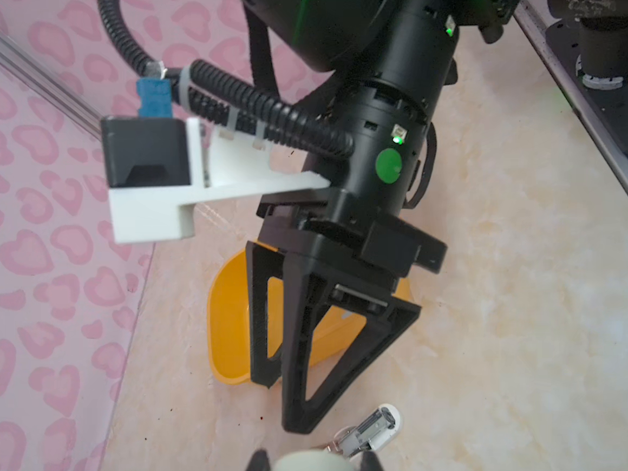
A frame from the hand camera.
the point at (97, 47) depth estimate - 67.4 centimetres
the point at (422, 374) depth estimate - 33.6 centimetres
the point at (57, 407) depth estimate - 53.3 centimetres
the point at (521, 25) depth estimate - 48.7 centimetres
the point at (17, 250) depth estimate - 57.0 centimetres
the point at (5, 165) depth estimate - 60.0 centimetres
